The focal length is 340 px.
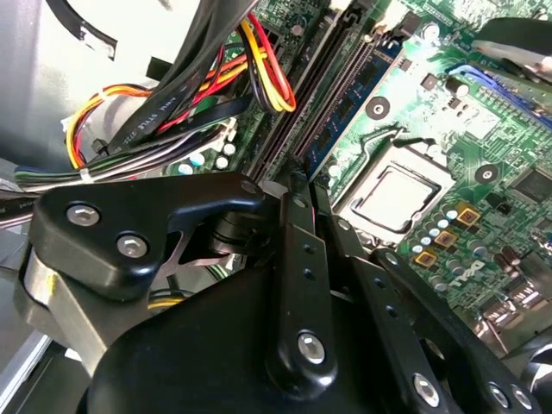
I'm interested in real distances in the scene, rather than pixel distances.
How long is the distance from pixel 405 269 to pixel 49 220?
0.104 meters

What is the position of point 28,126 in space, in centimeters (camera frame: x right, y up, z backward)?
(-14.5, 4.7, -20.0)

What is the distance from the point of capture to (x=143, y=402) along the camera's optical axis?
4.9cm

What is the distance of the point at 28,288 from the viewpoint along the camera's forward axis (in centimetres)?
7.5

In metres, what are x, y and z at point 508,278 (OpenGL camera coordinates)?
(0.158, -0.049, -0.228)

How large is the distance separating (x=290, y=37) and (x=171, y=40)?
5.5 centimetres

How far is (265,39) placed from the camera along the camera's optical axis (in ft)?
0.314

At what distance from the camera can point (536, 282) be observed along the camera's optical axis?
0.213 m

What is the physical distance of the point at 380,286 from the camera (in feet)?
0.303

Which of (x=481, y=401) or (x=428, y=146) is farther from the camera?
(x=428, y=146)

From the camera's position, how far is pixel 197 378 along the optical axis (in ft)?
0.184

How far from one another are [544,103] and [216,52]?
0.119 meters

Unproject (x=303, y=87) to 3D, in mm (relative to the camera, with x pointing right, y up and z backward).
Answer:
(13, 54, -157)

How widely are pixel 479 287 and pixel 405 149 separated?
12.7cm

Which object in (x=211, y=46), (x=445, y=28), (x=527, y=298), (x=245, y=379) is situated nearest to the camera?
(x=245, y=379)

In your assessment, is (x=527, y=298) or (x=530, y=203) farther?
(x=527, y=298)

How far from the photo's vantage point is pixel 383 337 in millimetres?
73

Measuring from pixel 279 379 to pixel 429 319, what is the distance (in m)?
0.059

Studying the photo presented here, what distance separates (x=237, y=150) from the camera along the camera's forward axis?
0.174m

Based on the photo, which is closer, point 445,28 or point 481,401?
point 481,401

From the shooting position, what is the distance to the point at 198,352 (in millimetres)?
60

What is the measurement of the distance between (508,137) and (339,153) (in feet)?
0.286

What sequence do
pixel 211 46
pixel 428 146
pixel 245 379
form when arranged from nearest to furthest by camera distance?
pixel 245 379 → pixel 211 46 → pixel 428 146
